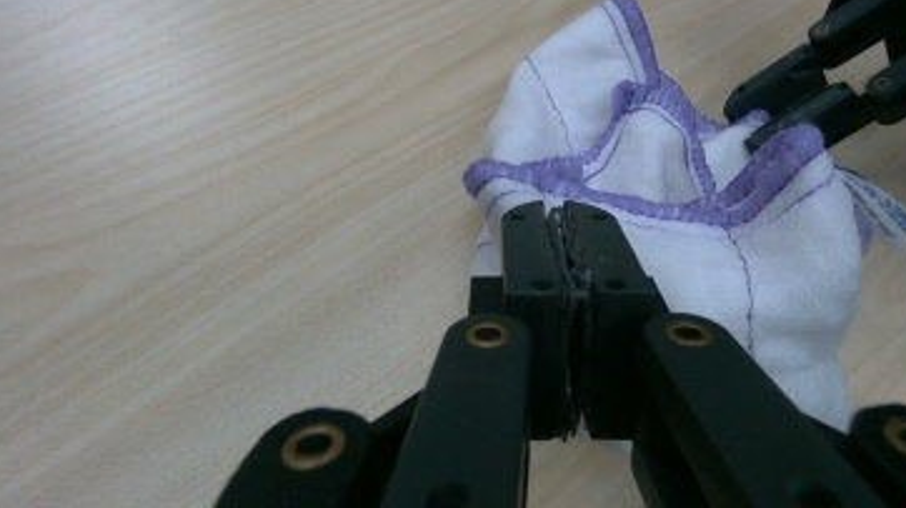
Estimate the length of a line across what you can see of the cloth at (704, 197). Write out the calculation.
Real size ≈ 12.1 cm
Edges: (499, 111), (859, 263)
Size in pixels = √((859 - 499)² + (263 - 111)²) = 391 px
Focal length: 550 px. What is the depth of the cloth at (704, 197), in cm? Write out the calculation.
Distance from the camera = focal length · real size / size in pixels = 550 · 12.1 / 391 = 17.0 cm
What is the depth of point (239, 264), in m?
0.174
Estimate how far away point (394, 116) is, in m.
0.219
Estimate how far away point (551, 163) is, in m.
0.183
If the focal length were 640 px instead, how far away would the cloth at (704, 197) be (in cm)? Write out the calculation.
Distance from the camera = focal length · real size / size in pixels = 640 · 12.1 / 391 = 19.8 cm
